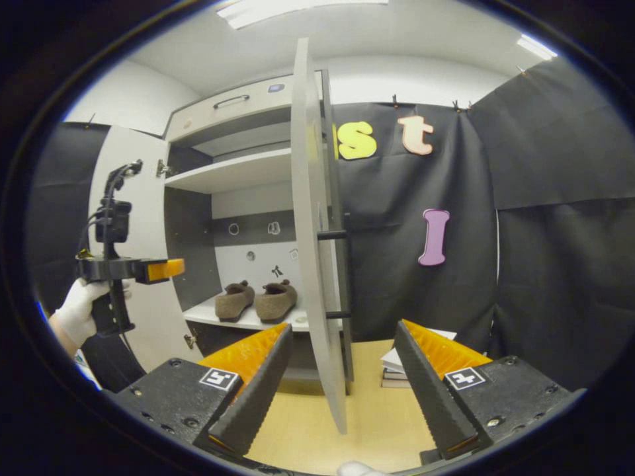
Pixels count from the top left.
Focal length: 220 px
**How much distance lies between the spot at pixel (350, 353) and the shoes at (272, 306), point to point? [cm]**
approx 23.3 centimetres

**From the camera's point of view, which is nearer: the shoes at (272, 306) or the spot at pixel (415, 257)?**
It's the shoes at (272, 306).

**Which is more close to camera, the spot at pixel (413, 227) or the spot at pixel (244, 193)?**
The spot at pixel (244, 193), it seems.

